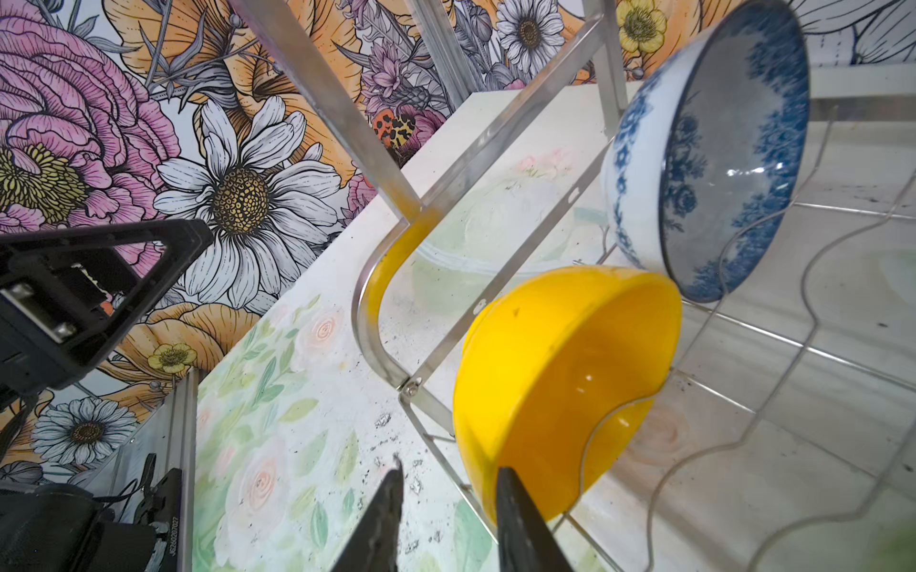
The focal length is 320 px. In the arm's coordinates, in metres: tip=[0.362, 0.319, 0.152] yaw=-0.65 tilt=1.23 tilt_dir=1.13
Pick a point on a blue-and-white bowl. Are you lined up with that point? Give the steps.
Blue-and-white bowl: pixel (704, 156)
Spot straight below the gripper: (470, 497)
Gap right in the image ≈ 0.136 m
Gap up in the image ≈ 0.151 m
Image right, in the arm's axes = (cos(yaw), sin(yaw)) = (cos(-0.65), sin(-0.65)) = (0.796, -0.605)
Image up, in the arm's axes = (-sin(yaw), cos(yaw)) = (0.605, 0.796)
Move = gap right × image right + gap up × image up = 0.136 × (0.796, -0.605) + 0.151 × (0.605, 0.796) = (0.200, 0.038) m
New position = tip + move = (0.362, 0.319) + (0.200, 0.038) = (0.562, 0.357) m
Distance to move = √(0.200² + 0.038²) = 0.204 m
Lined up (within 0.02 m)? 0.204 ≥ 0.02, so no
